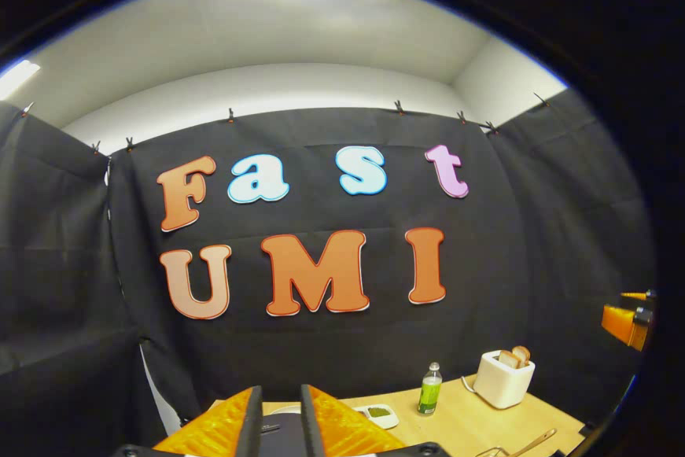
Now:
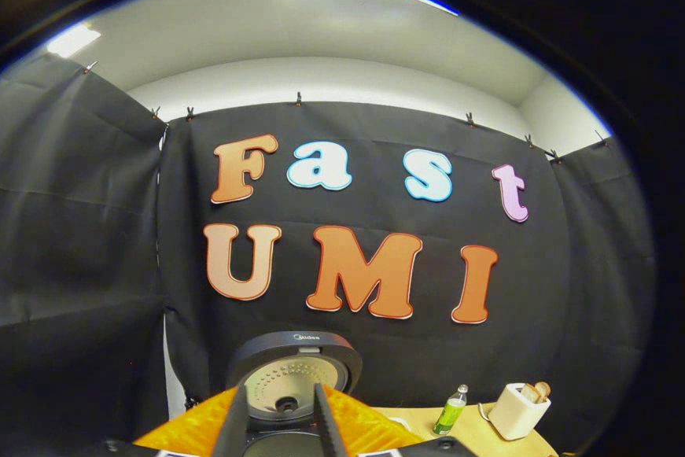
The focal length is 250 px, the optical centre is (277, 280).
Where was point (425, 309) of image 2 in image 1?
[381, 297]
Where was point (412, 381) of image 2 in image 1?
[387, 367]
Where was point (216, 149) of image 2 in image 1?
[159, 178]
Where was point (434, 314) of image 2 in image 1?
[391, 300]
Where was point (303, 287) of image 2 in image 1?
[261, 297]
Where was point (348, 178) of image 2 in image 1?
[286, 186]
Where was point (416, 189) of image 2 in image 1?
[351, 185]
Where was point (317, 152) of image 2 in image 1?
[253, 167]
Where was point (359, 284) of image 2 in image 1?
[312, 285]
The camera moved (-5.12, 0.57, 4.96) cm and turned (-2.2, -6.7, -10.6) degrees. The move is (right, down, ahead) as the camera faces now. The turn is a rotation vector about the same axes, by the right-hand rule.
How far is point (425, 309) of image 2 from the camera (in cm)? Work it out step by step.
In image 1: (381, 297)
Lens distortion: too large to triangulate
Depth ≈ 74.0 cm
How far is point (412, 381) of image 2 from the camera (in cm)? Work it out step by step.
In image 1: (387, 367)
Lens distortion: too large to triangulate
Depth ≈ 75.1 cm
